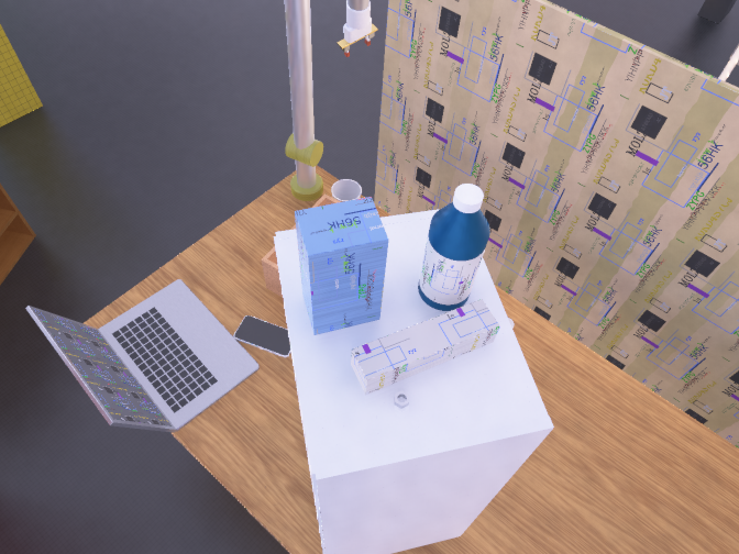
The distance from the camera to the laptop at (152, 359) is 1.3m.
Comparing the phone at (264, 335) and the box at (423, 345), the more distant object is the phone.
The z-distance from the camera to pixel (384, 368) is 0.6m.
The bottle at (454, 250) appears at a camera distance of 0.6m.
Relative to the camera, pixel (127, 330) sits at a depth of 1.3m.
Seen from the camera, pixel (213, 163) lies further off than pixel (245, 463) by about 1.4m.
